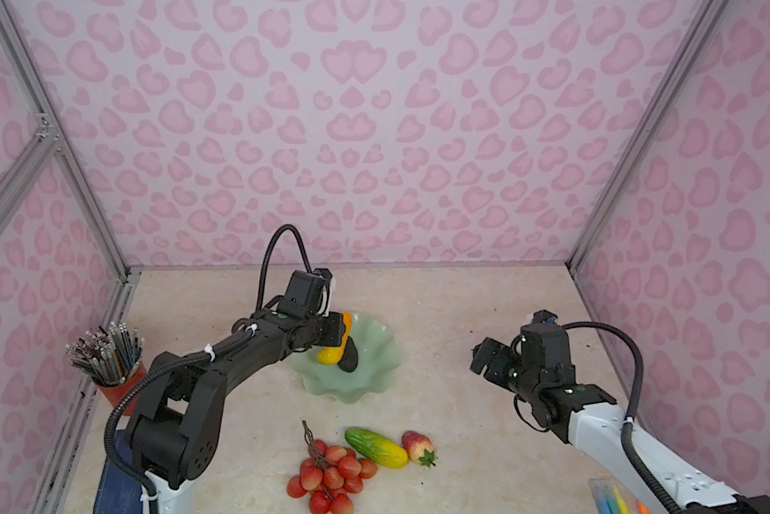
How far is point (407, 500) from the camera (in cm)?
86.0
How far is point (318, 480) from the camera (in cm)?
81.8
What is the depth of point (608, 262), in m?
1.154
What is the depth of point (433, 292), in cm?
118.3
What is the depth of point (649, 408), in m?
1.018
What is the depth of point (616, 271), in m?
1.123
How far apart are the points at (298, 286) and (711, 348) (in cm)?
75.1
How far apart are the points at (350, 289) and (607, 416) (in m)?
0.700
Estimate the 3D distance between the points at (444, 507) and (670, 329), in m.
0.580
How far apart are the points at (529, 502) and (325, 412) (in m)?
0.410
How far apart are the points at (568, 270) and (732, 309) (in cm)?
45.1
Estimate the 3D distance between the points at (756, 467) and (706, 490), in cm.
46.5
